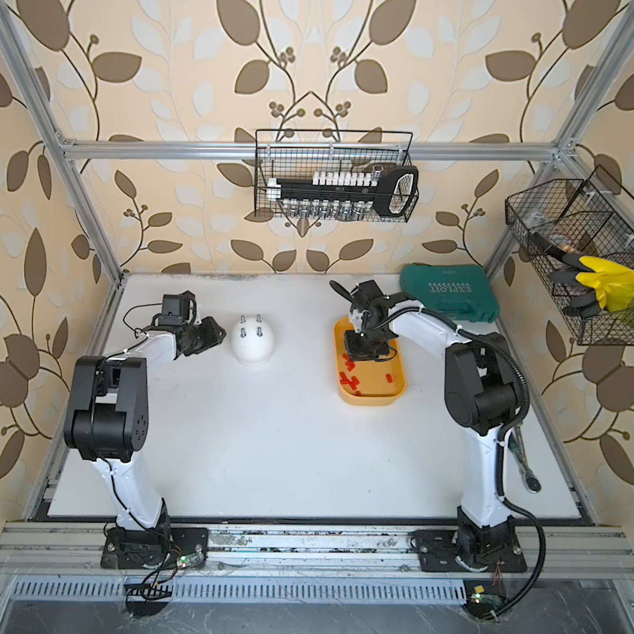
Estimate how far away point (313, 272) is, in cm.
126.3
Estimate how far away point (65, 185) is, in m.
0.990
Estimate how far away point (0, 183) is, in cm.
77.2
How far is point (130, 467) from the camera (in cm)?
54.3
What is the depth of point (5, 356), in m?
0.782
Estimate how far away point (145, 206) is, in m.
1.078
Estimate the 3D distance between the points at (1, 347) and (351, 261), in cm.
92.8
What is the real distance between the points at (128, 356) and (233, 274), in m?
0.697
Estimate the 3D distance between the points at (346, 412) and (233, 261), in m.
0.585
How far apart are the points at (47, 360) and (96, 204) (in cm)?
44.2
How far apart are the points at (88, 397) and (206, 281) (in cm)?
74.2
